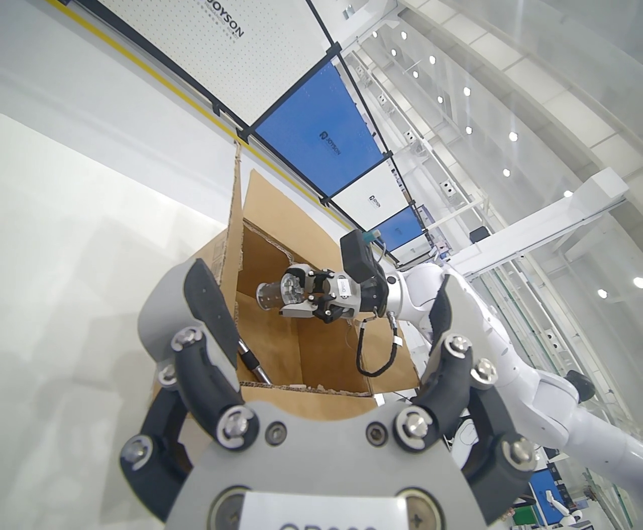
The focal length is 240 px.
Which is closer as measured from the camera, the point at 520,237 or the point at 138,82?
the point at 138,82

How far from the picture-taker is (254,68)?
182.8 cm

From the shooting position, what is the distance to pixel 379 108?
633.3cm

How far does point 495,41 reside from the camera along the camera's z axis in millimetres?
5563

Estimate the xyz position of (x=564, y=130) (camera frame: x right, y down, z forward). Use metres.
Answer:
(5.772, -3.307, 5.340)

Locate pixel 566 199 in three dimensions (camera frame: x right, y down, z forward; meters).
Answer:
(5.640, -1.568, 5.312)

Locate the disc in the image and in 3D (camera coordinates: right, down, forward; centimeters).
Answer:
[273, 295], at (-8.5, 4.7, 37.2)

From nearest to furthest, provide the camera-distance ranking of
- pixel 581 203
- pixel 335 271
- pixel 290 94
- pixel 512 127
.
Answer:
pixel 335 271, pixel 290 94, pixel 581 203, pixel 512 127

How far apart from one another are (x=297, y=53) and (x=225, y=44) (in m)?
0.534

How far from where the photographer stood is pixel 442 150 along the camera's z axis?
7.084 meters

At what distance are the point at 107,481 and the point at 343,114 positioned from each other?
282.9 centimetres

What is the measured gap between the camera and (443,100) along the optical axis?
6.822m

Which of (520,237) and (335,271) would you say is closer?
(335,271)

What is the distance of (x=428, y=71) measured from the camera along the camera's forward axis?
259.49 inches

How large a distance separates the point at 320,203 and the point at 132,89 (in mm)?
2303

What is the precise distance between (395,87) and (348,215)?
575.7 centimetres

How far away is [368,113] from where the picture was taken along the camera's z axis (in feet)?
8.176

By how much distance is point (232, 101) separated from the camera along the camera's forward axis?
2010 millimetres
